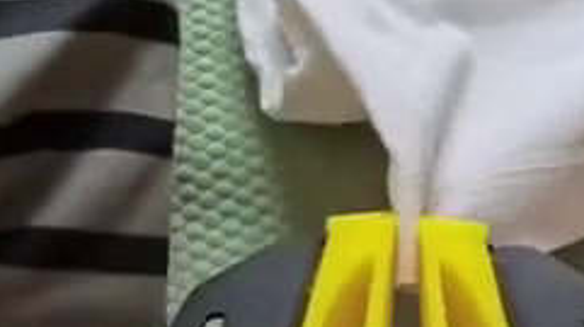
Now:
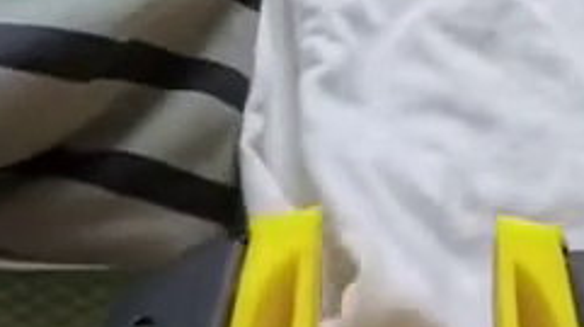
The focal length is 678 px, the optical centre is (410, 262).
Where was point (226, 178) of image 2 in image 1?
[157, 227]
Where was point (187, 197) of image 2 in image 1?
[115, 257]
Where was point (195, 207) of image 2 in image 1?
[126, 265]
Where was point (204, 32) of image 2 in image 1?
[110, 81]
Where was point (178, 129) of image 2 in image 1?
[91, 191]
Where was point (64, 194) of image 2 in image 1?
out of view
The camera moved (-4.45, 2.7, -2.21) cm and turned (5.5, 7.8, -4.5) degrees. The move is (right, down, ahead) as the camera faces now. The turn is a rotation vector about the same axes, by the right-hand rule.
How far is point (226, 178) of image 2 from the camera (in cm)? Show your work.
Match in image 1: (157, 227)
Lens distortion: too large to triangulate
Estimated depth ~ 20.4 cm
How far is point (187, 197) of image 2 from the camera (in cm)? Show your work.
Match in image 1: (115, 257)
Lens distortion: too large to triangulate
Estimated depth ~ 19.3 cm
